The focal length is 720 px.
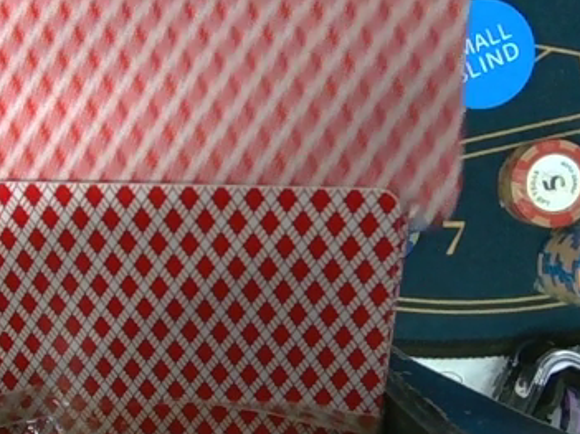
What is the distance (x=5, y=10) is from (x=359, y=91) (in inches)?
1.77

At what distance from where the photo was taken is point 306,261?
93mm

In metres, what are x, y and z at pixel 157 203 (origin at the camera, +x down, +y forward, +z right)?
(-0.002, 0.089, -0.017)

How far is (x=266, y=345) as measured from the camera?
3.76 inches

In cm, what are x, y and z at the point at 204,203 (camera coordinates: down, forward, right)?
(-0.2, 8.9, -1.1)

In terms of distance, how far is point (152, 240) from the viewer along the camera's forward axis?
0.294 ft

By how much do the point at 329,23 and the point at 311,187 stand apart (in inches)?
0.78

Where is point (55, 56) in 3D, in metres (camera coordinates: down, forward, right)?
(-0.020, 0.086, -0.029)

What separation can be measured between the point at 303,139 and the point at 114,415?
4.5cm

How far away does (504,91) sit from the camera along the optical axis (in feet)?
1.160

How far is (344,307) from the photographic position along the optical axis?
3.74 inches

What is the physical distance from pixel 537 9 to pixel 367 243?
11.88 inches

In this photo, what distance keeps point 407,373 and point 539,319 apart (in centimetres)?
28.6

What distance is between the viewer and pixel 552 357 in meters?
0.339

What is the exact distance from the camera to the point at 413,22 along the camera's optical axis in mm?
90

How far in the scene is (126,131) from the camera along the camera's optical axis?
88 millimetres

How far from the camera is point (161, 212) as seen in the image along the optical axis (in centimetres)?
8.9
